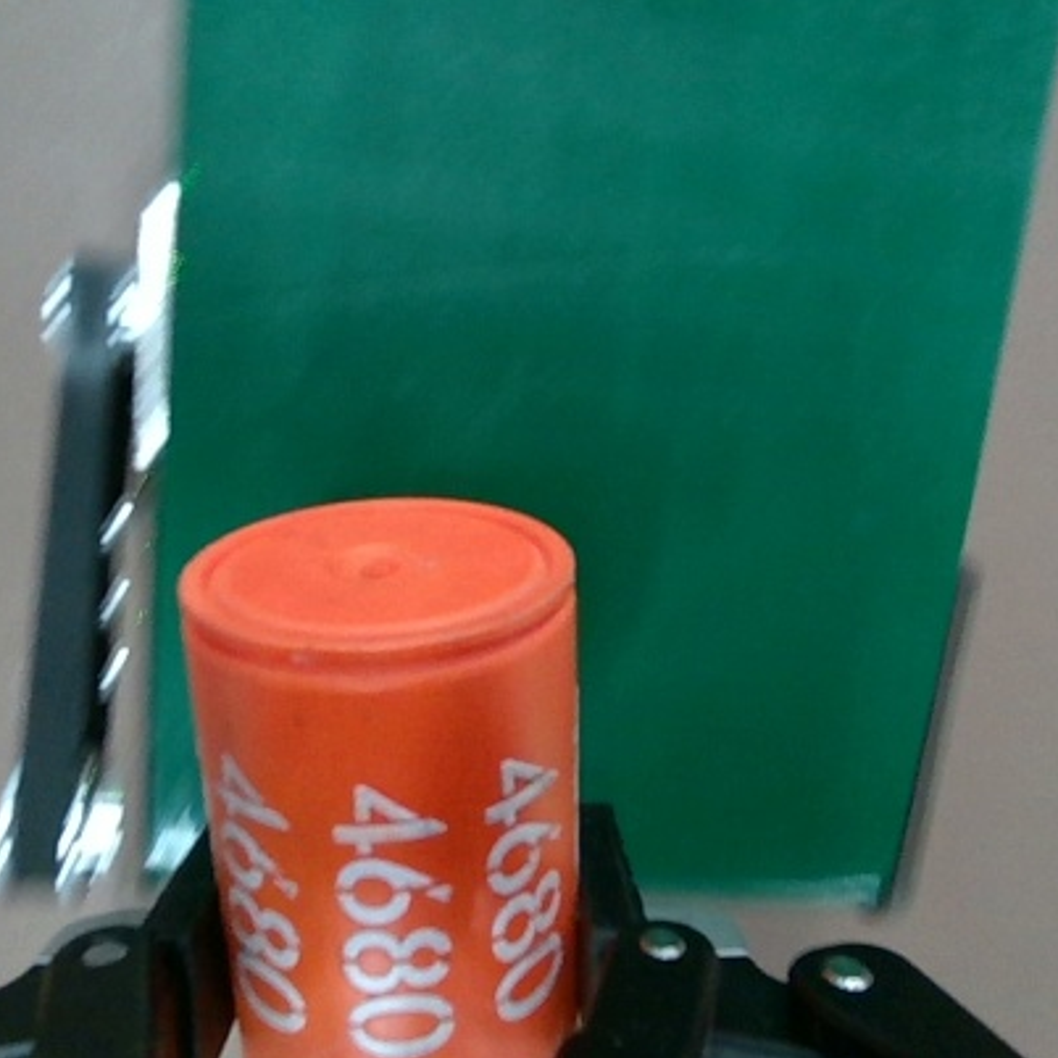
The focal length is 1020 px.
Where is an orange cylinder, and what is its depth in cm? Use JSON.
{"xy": [380, 646], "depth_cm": 10.4}
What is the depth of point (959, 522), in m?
0.192
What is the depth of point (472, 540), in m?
0.130
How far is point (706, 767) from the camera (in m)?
0.201
